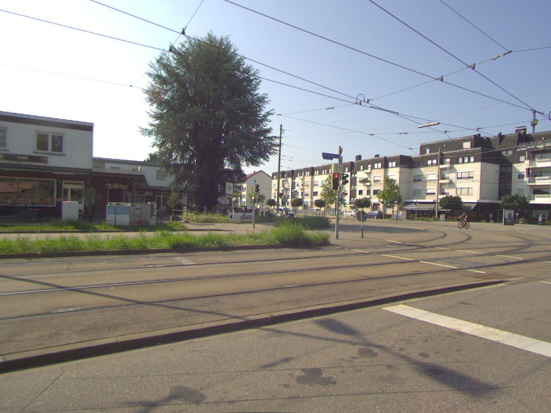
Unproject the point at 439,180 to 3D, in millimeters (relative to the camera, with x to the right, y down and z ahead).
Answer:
(31255, -4698, 66261)

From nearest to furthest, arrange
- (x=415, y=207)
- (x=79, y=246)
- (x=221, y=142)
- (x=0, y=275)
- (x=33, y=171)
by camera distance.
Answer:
(x=0, y=275) → (x=79, y=246) → (x=33, y=171) → (x=221, y=142) → (x=415, y=207)

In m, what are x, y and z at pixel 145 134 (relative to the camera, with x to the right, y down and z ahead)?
(-14.18, -7.59, 36.50)

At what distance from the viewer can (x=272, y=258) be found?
9.68m

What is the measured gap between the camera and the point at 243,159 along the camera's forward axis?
116ft

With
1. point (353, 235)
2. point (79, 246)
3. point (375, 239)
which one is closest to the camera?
point (79, 246)

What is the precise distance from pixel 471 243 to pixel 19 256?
17.8 meters

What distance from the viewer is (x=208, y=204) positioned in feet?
120

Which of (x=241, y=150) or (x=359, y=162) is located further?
(x=359, y=162)

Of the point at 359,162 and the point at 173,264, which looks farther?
the point at 359,162

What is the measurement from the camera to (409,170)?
72232mm

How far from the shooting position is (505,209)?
174 ft

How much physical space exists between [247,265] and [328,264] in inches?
90.1

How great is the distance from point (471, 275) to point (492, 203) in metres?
65.6

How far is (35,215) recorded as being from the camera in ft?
69.8

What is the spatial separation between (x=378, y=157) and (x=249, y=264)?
7028 cm

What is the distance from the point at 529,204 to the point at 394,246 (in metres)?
60.1

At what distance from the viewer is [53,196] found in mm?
25062

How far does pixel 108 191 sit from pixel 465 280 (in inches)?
1088

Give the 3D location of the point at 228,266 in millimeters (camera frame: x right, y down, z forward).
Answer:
(-1177, 1427, 8359)

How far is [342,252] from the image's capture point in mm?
11986

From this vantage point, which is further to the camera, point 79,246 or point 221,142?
point 221,142

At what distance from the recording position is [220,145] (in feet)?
105
